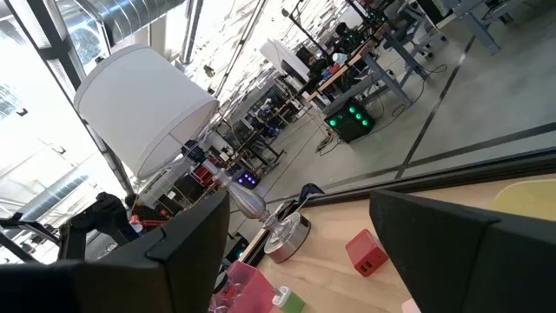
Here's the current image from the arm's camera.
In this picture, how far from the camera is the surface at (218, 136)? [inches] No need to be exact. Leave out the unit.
195
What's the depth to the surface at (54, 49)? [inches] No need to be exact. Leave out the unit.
70
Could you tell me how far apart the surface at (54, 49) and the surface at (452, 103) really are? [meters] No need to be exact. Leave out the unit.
3.01
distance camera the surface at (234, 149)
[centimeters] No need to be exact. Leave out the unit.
500
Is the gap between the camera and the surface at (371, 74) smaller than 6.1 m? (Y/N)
Y.
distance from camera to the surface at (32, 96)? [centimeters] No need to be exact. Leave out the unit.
293
